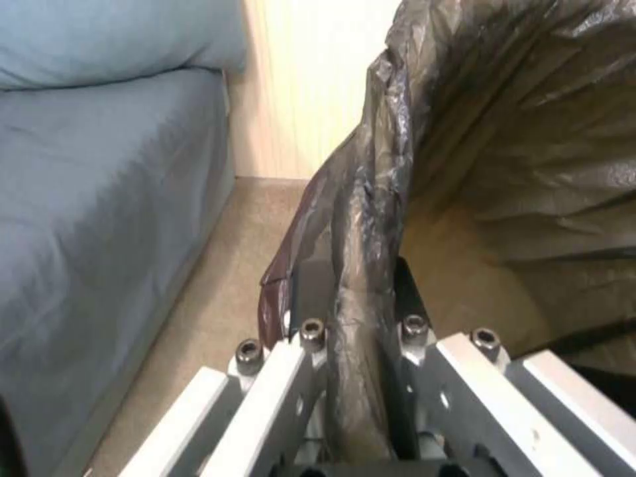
Of the spot at pixel (89, 362) and the spot at pixel (139, 311), which has the smaller depth?
The spot at pixel (89, 362).
the camera and the spot at pixel (211, 355) more than 1000mm apart?
No.
From the viewpoint of this shot, is the spot at pixel (98, 367) under 900mm away?
Yes.
How long would a straight line from the spot at pixel (89, 362) to the spot at pixel (211, 355) be?
233mm.
The spot at pixel (112, 334) or the spot at pixel (173, 291): which one is farther away from the camera?
The spot at pixel (173, 291).
Does the spot at pixel (87, 417) sit beyond the 200mm mark from the camera?
Yes.
